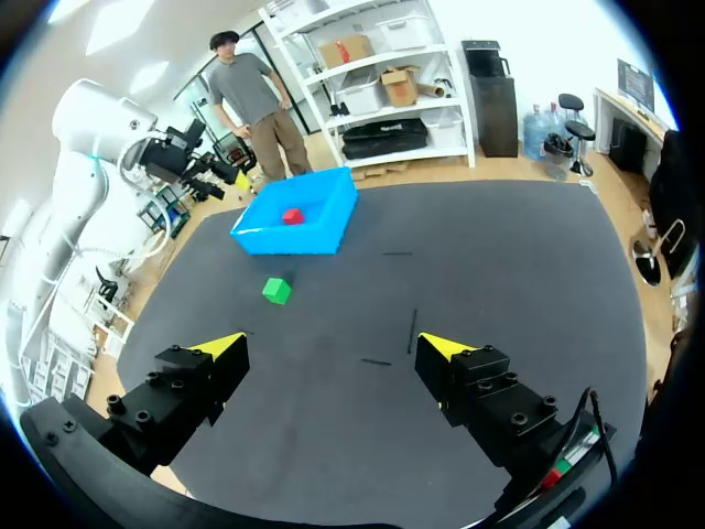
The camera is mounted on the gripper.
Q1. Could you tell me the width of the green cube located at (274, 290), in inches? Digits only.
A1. 1.8

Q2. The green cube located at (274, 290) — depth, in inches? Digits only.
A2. 13.9

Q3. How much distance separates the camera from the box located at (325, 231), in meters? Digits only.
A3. 0.362

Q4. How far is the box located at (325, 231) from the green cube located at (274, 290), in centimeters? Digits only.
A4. 12.1

